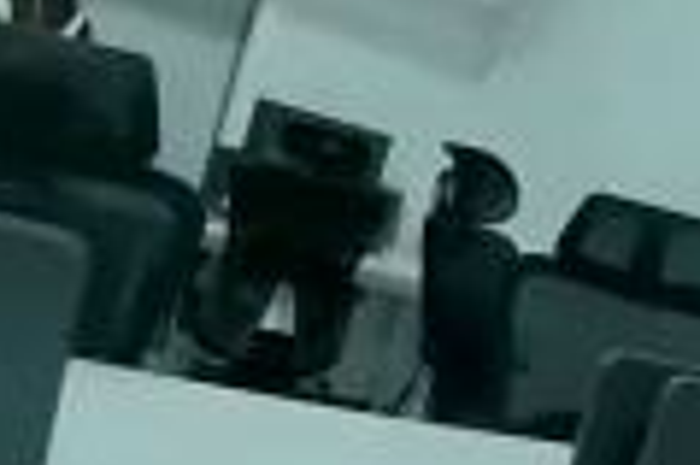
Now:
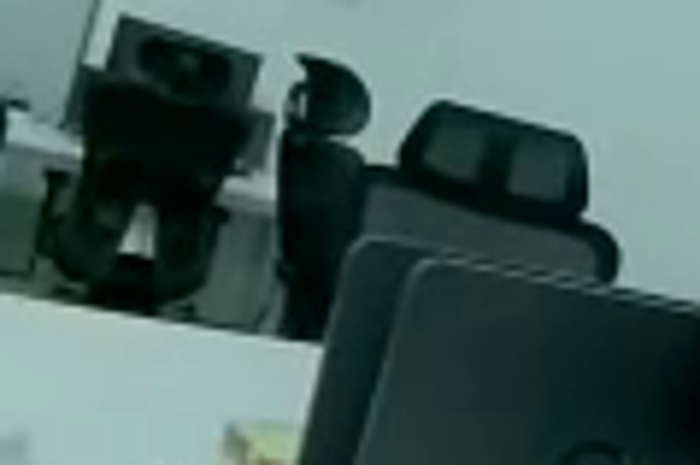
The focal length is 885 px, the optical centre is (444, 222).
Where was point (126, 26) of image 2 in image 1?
[265, 109]
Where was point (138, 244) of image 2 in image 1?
[278, 321]
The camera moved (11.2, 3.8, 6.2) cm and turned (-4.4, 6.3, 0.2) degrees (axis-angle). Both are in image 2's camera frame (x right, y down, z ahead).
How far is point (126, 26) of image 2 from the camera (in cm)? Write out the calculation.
Match in image 1: (265, 109)
Lens distortion: too large to triangulate
Estimated depth ≈ 287.6 cm
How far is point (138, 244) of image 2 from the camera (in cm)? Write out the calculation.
Match in image 1: (278, 321)
Lens distortion: too large to triangulate
Estimated depth ≈ 265.0 cm
